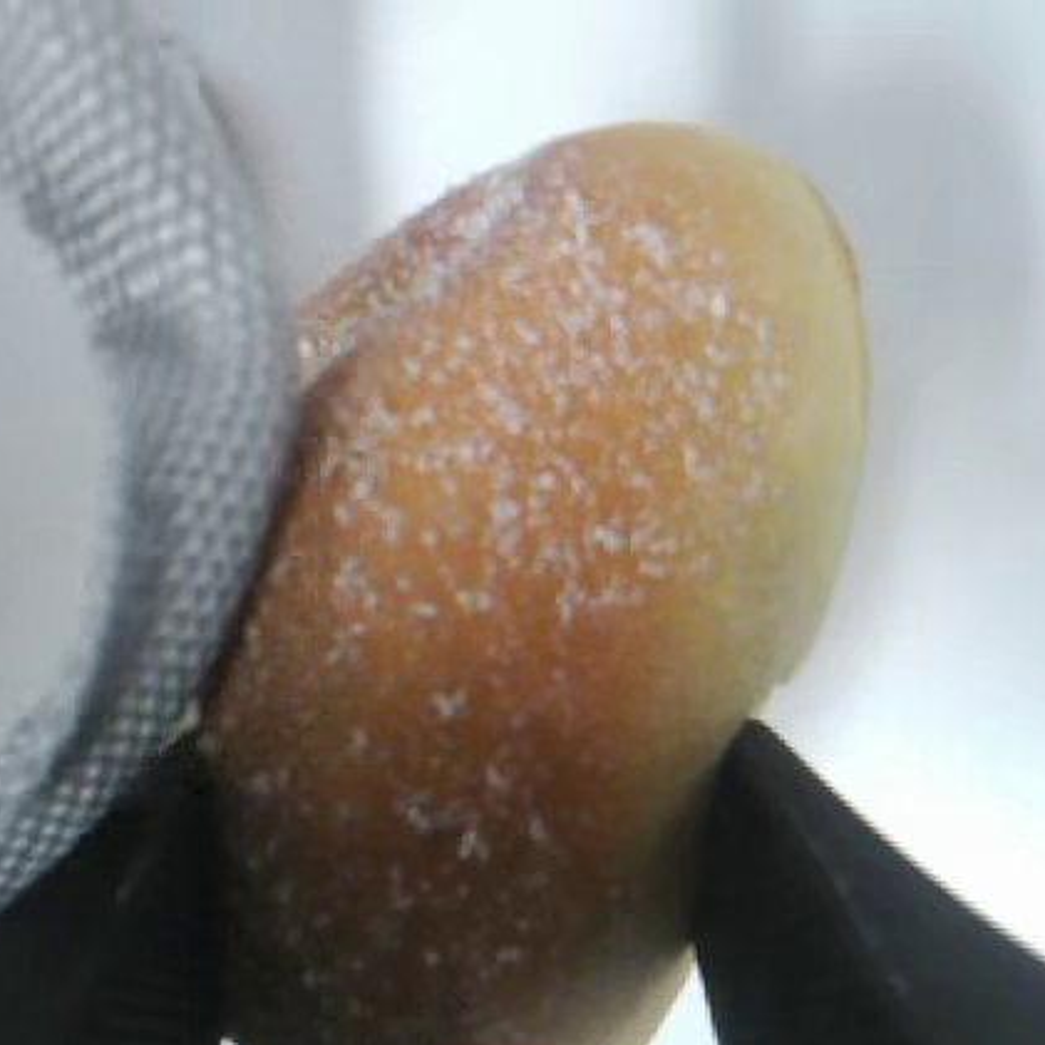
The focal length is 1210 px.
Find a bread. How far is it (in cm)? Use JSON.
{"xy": [562, 534], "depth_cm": 9.4}
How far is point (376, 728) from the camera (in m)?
0.093
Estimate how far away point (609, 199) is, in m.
0.106
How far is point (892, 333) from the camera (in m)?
0.190
